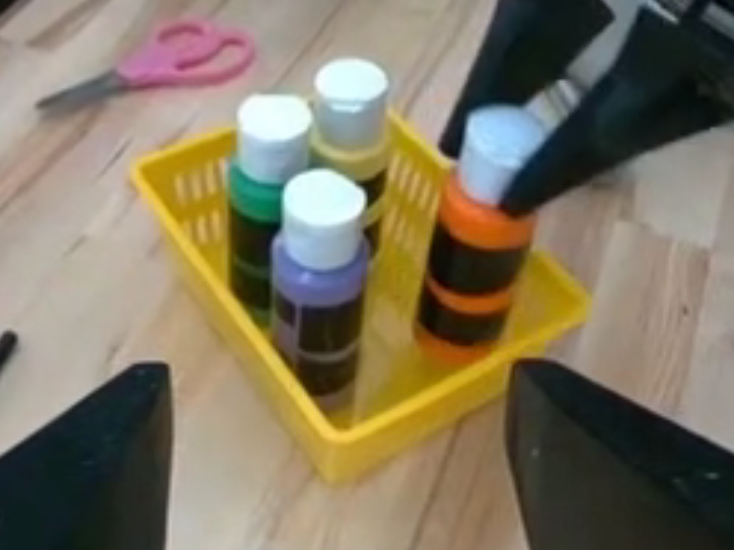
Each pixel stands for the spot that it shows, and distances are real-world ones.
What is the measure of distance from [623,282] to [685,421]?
2.82 inches

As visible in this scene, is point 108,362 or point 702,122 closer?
point 702,122

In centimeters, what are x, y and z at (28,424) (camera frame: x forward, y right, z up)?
(35.9, -13.1, -5.7)

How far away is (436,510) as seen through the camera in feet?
1.16

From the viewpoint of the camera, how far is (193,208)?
0.41 meters

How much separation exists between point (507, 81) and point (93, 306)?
0.647ft

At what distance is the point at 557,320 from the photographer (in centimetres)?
34.7

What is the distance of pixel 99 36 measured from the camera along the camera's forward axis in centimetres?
52.6

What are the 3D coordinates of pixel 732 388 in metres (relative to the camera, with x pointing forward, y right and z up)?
(0.400, 0.144, -0.045)

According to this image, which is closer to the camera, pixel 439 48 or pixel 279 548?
pixel 279 548

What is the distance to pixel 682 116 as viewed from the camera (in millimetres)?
298

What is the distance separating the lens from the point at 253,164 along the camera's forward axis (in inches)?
13.15

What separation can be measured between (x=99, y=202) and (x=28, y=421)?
12.1cm

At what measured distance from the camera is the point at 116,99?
491 mm

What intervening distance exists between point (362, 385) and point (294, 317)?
0.06 metres

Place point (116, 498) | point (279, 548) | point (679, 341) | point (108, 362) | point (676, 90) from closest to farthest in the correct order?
1. point (116, 498)
2. point (676, 90)
3. point (279, 548)
4. point (108, 362)
5. point (679, 341)

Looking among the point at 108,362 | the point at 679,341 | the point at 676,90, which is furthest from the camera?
the point at 679,341

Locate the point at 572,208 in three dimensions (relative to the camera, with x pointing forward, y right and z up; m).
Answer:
(0.462, 0.095, 0.032)

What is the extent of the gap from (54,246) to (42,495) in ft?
1.21

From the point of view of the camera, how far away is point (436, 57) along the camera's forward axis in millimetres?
533

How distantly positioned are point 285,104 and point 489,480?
15.6 centimetres

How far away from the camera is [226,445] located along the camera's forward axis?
361 millimetres
